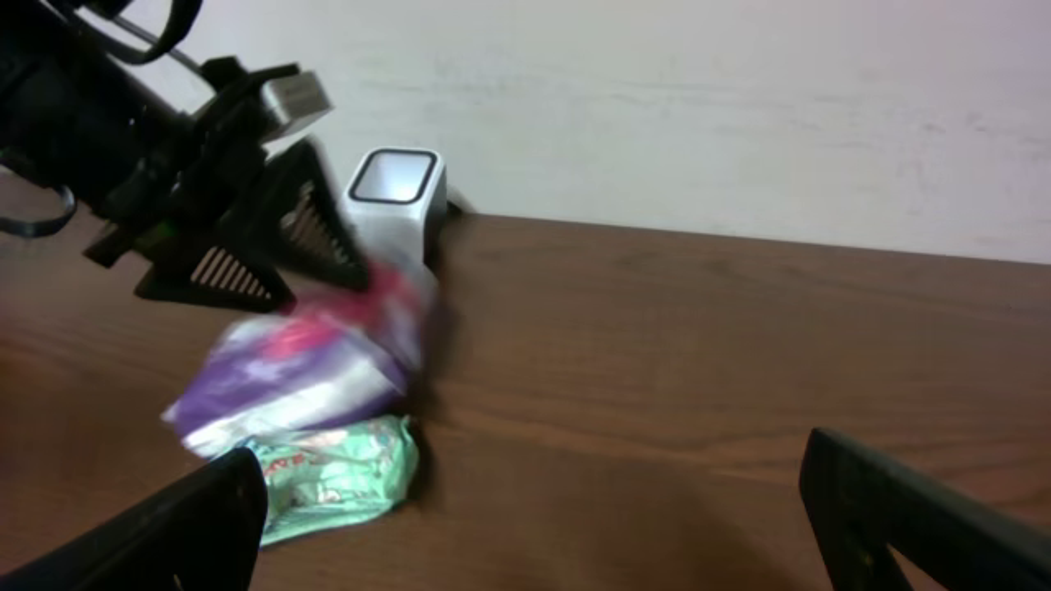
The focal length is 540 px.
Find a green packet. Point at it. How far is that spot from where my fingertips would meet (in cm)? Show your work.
Where the fingertips would meet: at (519, 489), depth ≈ 9.5 cm
Green packet: at (337, 470), depth ≈ 25.6 cm
Forward = object depth - fingertip depth = 25.6 - 9.5 = 16.1 cm
Right of the fingertips ≈ -8.8 cm
Down from the fingertips ≈ 5.0 cm
Straight-line distance = √(forward² + right² + down²) = √(16.1² + (-8.8)² + 5.0²) = 19.0 cm
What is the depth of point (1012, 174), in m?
0.520
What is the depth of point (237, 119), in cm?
23.3
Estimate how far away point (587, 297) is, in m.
0.477
